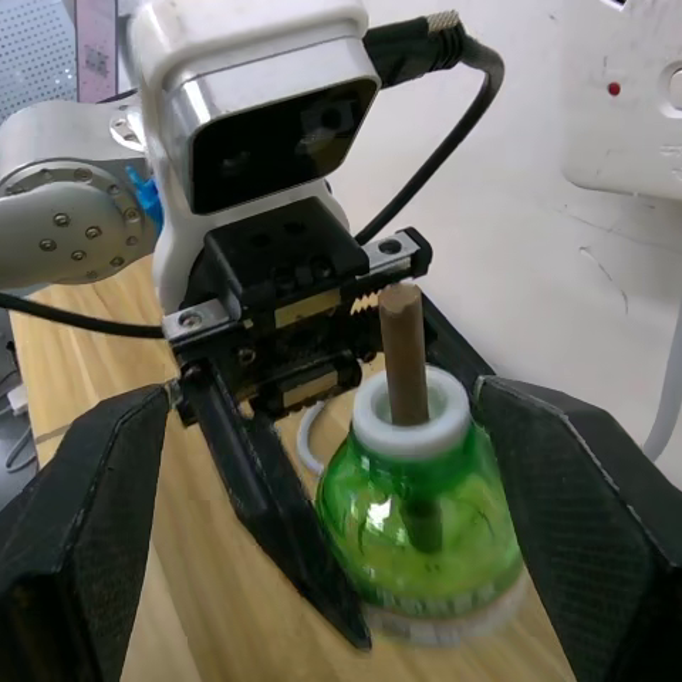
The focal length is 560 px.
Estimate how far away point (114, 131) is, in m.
0.20
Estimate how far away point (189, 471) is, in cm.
36.3
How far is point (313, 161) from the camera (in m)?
0.14
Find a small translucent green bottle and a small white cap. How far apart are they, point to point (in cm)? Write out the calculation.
Small translucent green bottle: pixel (412, 510), depth ~ 10.5 cm
Small white cap: pixel (431, 439), depth ~ 10.1 cm
Gap in the image plane ~ 1.4 cm
Depth gap = 10.5 - 10.1 = 0.4 cm
Total distance = sqrt(gap in the image plane**2 + depth gap**2) = sqrt(1.4**2 + 0.4**2) = 1.5 cm
